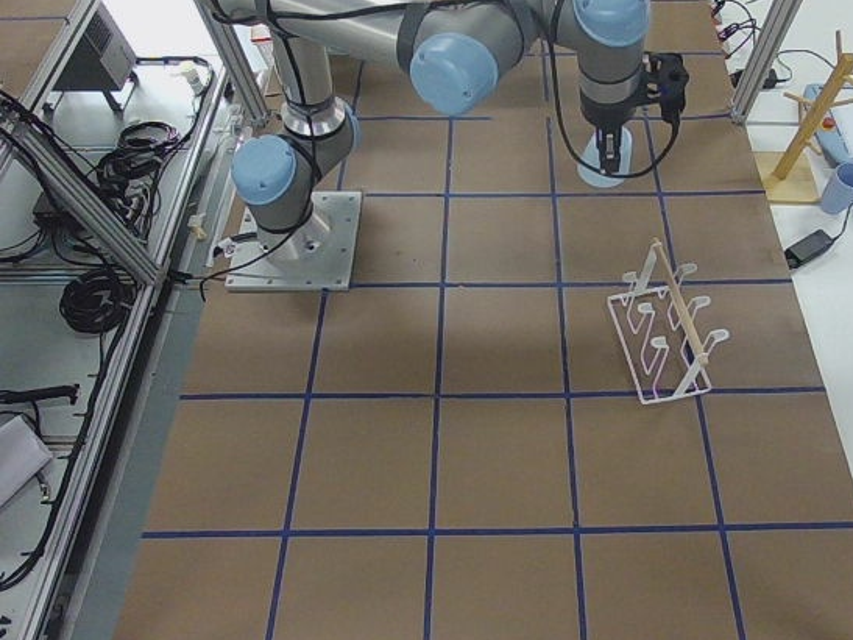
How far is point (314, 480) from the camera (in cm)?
98.7
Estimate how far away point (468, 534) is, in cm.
94.6
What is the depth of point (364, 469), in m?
0.999
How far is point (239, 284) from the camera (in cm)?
117.5
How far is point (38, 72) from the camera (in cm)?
148.3
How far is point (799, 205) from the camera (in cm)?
137.3
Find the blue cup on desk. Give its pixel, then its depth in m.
(844, 186), 1.290 m
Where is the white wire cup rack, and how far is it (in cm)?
(655, 320), 113.9 cm
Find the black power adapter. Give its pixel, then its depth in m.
(796, 253), 1.280 m
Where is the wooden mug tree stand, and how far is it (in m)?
(788, 174), 1.394 m
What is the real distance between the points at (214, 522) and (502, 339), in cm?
58.7
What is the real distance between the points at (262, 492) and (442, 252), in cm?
57.1
